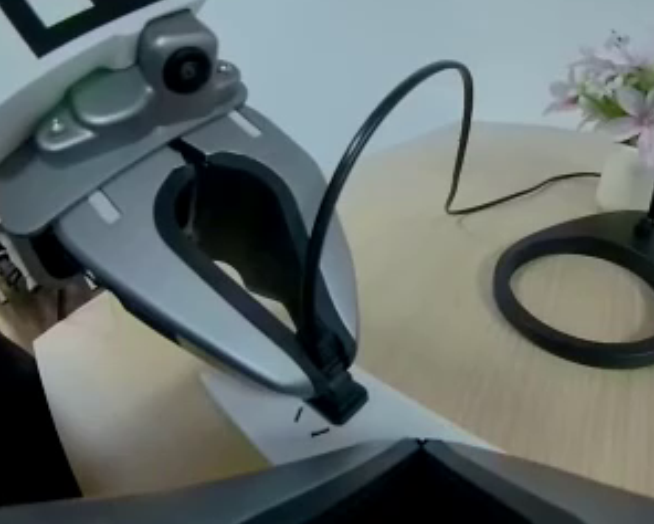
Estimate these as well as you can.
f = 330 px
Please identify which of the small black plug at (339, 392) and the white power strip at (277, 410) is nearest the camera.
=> Going with the small black plug.
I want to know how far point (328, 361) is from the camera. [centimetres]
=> I'd say 11.5 centimetres.
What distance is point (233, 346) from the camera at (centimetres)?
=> It's about 10.6 centimetres away.
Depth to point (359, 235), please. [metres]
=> The depth is 0.333 metres.
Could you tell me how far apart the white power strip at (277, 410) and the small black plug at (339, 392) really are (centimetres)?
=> It comes to 3.9 centimetres.
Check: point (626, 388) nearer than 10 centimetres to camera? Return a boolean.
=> False
